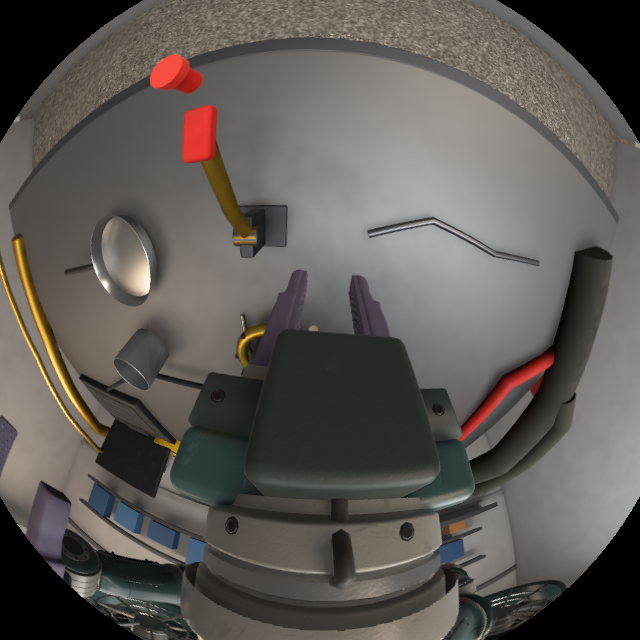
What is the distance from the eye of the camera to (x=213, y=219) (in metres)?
0.37

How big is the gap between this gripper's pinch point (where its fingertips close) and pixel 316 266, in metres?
0.27

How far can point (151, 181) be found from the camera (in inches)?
12.05

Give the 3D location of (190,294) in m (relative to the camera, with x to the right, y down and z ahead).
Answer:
(-0.319, -0.063, 0.476)

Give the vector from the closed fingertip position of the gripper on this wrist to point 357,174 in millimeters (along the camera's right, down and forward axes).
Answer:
(58, -222, 153)

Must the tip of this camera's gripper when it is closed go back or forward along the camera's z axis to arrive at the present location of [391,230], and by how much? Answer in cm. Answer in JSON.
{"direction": "forward", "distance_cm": 19.5}

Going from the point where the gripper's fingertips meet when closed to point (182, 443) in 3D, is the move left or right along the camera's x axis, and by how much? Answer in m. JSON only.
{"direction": "left", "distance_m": 0.042}

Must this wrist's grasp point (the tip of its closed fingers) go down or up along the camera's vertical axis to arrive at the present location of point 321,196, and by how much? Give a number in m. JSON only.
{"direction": "up", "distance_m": 0.189}

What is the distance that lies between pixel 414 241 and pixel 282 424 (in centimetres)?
43.6

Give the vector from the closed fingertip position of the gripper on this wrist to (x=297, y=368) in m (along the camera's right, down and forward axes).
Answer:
(-0.011, 0.038, -0.125)

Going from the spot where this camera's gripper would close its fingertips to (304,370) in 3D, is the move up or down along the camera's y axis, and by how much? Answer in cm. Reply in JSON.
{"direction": "down", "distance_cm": 3.8}

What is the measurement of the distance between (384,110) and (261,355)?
42.1 centimetres

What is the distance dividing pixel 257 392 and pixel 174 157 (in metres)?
0.49

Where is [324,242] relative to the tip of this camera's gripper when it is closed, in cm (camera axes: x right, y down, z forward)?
(0.2, -11.7, 23.2)

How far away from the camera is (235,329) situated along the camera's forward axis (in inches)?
21.05

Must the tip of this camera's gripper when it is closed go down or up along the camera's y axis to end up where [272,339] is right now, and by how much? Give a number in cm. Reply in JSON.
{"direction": "down", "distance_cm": 3.7}

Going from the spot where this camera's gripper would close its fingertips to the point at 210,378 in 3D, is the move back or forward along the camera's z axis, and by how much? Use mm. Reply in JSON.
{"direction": "back", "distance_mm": 104}

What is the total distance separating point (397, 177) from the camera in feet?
1.03

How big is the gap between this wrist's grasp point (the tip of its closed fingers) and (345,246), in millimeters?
263

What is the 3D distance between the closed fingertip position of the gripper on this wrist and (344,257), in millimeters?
268
